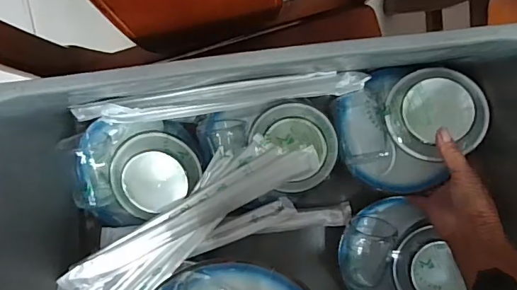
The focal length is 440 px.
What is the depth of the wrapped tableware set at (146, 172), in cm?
52.5
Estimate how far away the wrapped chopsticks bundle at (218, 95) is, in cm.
50.8
